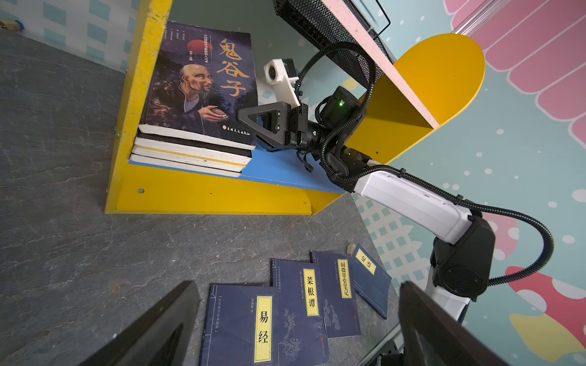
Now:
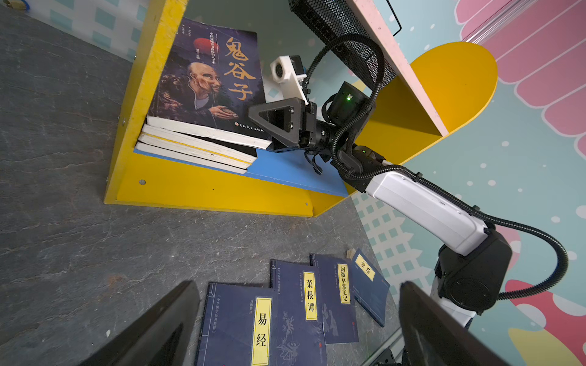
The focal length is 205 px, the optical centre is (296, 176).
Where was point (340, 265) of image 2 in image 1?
[340, 261]
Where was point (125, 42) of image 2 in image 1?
[118, 54]
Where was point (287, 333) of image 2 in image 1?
[289, 329]
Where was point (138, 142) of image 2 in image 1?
[132, 154]
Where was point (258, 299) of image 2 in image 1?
[259, 298]
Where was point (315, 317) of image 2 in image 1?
[316, 313]
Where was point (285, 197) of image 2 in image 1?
[283, 196]
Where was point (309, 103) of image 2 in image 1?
[300, 105]
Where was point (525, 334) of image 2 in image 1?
[526, 319]
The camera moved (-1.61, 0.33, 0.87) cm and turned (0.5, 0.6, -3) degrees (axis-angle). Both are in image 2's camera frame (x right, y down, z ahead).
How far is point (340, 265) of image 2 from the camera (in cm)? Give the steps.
Same point in image 1: (340, 261)
Lens distortion: small
With the camera's turn undone = (340, 261) rotated by (-0.5, -0.6, 3) degrees = (333, 265)
Parallax in x = 333 − 340 = -7 px, too small to triangulate
Estimated depth ≈ 57.9 cm
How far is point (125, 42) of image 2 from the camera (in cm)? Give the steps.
Same point in image 1: (118, 54)
Lens distortion: small, but non-square pixels can throw off triangulation
Estimated depth ≈ 47.3 cm
